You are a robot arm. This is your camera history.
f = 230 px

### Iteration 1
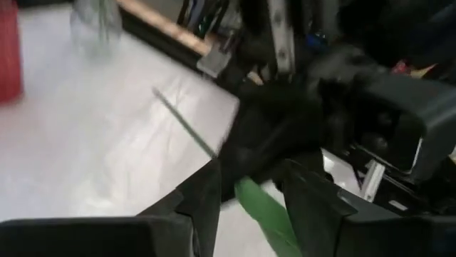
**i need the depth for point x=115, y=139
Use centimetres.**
about 29.6 cm


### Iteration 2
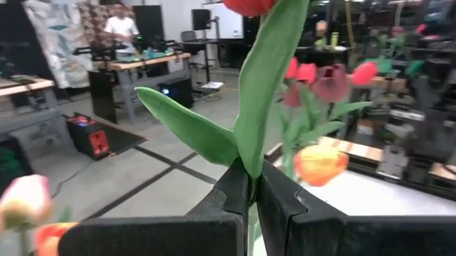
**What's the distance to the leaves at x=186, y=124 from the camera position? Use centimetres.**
about 11.2 cm

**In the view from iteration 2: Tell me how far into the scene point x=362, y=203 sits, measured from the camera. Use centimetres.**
about 55.2 cm

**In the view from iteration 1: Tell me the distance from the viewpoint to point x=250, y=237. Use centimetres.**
about 29.2 cm

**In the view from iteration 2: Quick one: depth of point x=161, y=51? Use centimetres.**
about 370.8 cm

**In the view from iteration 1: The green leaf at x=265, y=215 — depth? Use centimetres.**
about 10.7 cm

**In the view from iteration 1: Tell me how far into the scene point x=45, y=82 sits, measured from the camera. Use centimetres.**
about 30.3 cm

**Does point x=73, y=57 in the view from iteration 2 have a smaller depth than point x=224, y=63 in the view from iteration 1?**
nope

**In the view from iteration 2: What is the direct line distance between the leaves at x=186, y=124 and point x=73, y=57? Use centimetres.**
about 552.2 cm

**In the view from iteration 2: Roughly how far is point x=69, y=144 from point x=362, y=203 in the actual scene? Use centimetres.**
about 300.6 cm

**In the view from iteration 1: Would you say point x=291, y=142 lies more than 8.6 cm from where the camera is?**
yep

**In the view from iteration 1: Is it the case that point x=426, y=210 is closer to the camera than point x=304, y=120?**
nope

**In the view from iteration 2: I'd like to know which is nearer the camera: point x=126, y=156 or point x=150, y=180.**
point x=150, y=180

